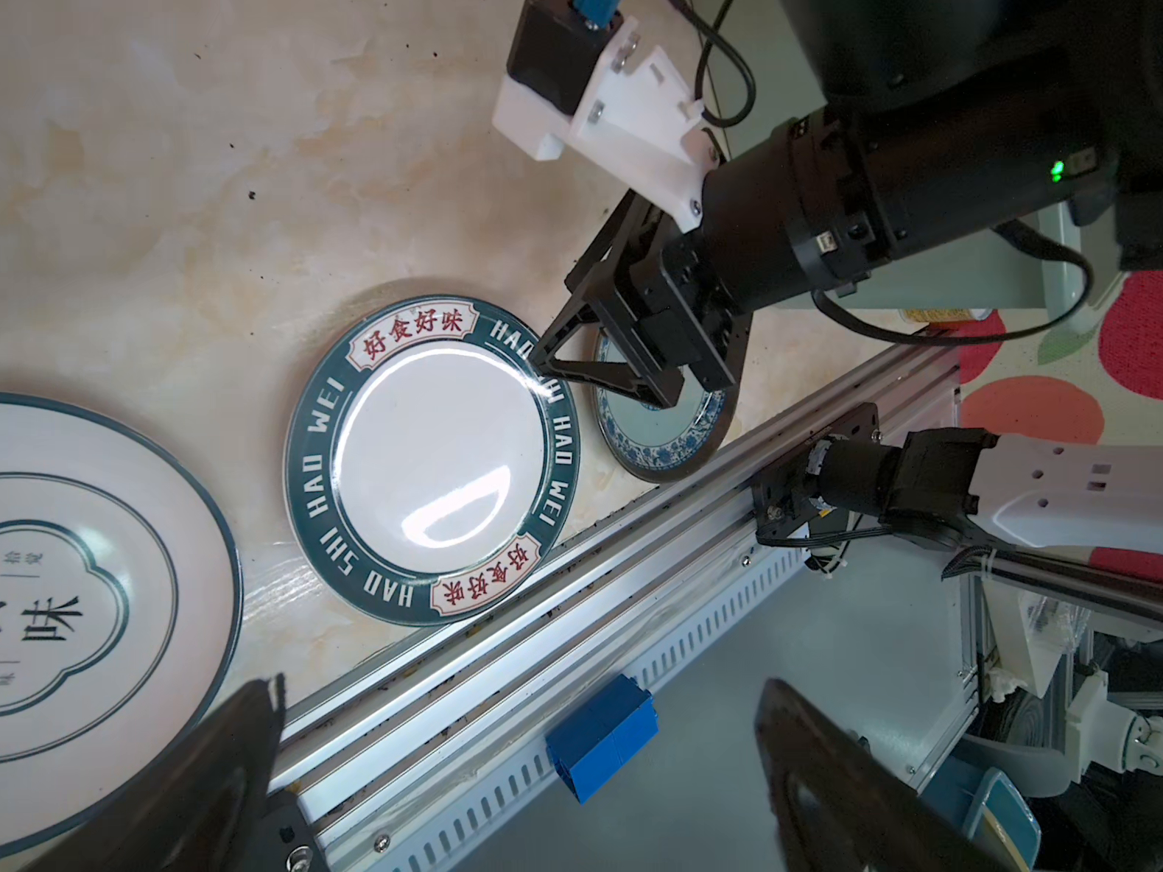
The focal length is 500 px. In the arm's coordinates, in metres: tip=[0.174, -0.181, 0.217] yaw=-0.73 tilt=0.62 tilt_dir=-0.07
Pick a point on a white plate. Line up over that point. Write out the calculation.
White plate: at (435, 437)
Spot straight below the gripper: (333, 484)
Error right in the picture: about 0.061 m
Error up in the picture: about 0.019 m
Picture right, in the arm's axes = (cos(yaw), sin(yaw)) = (cos(-0.73), sin(-0.73)) = (0.745, -0.667)
Picture up, in the arm's axes = (-sin(yaw), cos(yaw)) = (0.667, 0.745)
Move = error right * picture right + error up * picture up = 0.061 * (0.745, -0.667) + 0.019 * (0.667, 0.745) = (0.058, -0.027) m
Goal = tip + move = (0.174, -0.181) + (0.058, -0.027) = (0.232, -0.208) m
Length of the move = sqrt(0.058^2 + (-0.027)^2) = 0.064 m
Lined up to begin with (within 0.02 m)? 0.064 >= 0.02, so no
